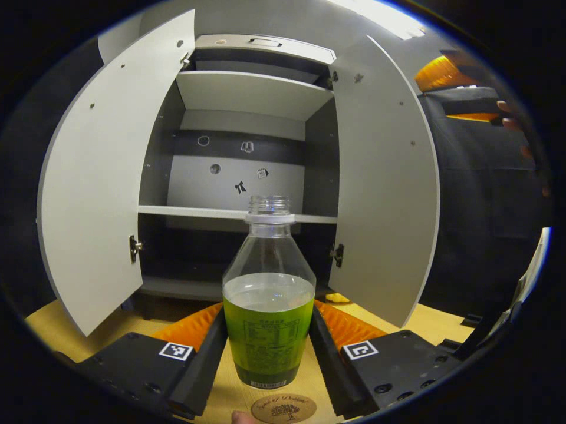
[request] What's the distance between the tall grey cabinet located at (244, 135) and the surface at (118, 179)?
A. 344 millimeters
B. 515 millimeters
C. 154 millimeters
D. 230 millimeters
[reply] B.
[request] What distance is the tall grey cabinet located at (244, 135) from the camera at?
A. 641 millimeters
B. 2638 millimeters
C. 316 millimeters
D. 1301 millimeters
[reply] A.
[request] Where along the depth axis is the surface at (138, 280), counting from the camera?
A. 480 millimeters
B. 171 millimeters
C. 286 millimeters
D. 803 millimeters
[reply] C.
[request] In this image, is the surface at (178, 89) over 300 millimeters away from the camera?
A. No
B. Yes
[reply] B.
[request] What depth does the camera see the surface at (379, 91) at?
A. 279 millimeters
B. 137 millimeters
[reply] A.
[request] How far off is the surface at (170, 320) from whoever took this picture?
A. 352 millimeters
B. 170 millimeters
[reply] A.
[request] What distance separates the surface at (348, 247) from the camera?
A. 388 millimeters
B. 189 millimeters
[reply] A.
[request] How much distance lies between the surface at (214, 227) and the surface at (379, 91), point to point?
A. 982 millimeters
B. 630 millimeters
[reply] B.
